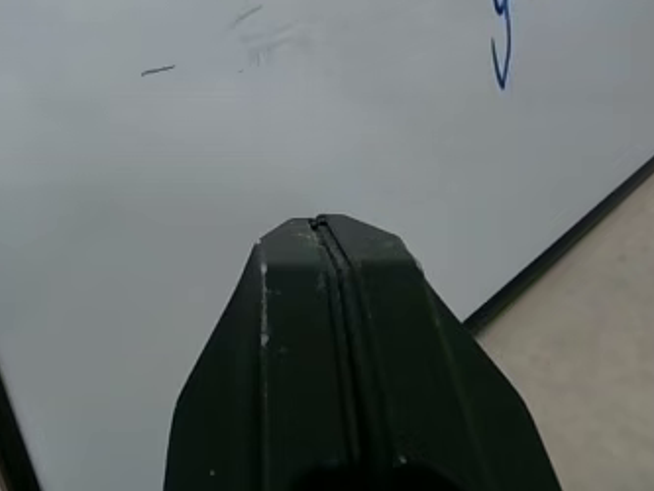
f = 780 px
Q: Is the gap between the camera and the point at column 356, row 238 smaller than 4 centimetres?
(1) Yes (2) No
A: 2
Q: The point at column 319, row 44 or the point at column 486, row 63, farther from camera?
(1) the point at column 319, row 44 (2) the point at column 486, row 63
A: 2
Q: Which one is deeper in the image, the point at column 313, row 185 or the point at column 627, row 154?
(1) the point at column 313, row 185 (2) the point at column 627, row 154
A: 2
